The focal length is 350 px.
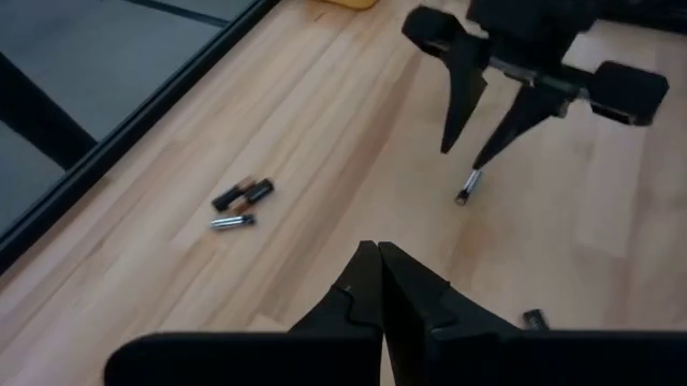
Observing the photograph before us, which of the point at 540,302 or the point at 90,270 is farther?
the point at 90,270

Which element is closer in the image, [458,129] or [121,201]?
[458,129]

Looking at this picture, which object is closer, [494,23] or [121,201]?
[494,23]

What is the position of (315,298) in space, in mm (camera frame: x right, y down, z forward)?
(-27, 90, 304)

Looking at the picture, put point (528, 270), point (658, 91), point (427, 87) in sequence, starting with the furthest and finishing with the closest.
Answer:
1. point (427, 87)
2. point (528, 270)
3. point (658, 91)

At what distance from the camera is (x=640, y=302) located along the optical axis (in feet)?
0.924

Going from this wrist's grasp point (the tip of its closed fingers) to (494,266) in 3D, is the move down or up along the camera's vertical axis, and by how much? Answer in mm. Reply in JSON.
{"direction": "down", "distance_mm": 43}

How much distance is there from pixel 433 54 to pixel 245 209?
0.782 ft

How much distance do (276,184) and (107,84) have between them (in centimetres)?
192.1

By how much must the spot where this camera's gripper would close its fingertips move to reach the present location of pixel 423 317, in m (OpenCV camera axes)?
(0.004, 0.003, -0.047)

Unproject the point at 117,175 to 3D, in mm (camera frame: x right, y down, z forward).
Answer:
(-260, -24, 393)

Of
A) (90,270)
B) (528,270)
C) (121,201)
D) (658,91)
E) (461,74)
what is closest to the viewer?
(658,91)

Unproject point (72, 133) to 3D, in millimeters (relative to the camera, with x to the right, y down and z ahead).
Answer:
(-891, -205, 1122)

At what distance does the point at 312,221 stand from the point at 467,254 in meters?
0.148

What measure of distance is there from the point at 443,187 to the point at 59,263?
0.391 m

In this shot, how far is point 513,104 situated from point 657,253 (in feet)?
0.635

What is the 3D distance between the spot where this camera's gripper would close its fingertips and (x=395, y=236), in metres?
0.223

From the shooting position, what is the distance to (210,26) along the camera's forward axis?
1.991 metres

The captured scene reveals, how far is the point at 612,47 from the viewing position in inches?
17.36

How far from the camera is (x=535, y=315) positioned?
28.0cm

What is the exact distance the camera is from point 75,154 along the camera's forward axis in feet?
3.814

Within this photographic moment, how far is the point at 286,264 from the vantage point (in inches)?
12.71

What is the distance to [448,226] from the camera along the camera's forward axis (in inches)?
12.99

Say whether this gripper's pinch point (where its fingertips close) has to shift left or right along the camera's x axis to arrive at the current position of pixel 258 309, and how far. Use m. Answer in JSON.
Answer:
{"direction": "left", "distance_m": 0.087}

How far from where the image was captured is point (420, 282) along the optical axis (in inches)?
2.99

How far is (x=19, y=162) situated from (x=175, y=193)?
171.0 centimetres

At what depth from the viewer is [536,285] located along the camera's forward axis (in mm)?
295
